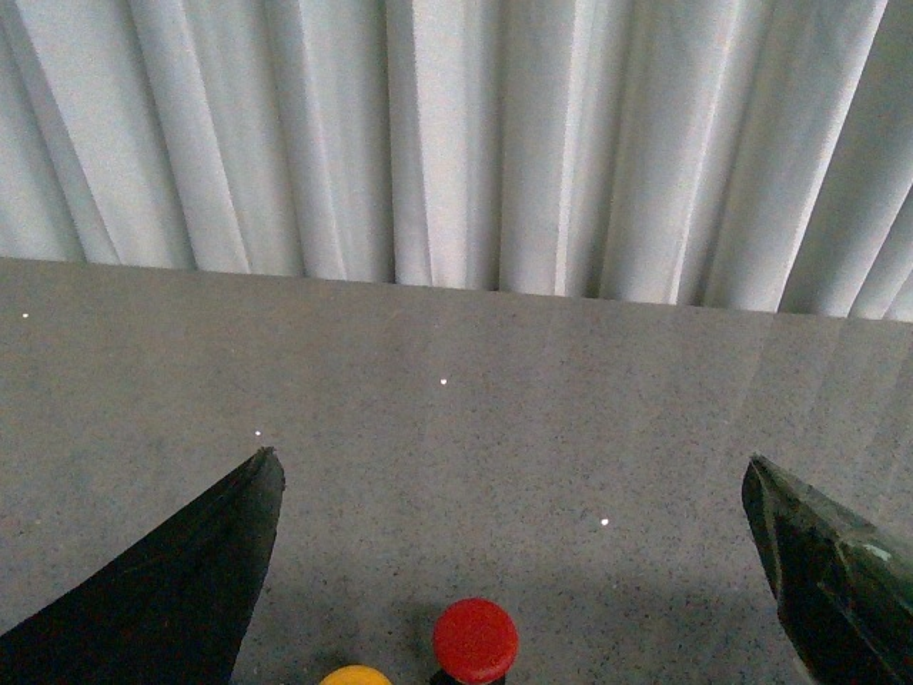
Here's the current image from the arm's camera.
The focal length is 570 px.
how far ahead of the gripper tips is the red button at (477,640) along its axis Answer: 7 cm
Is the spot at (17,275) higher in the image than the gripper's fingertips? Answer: yes
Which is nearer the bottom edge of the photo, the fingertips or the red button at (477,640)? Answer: the red button at (477,640)
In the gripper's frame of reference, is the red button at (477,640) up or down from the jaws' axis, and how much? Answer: down by 16 cm
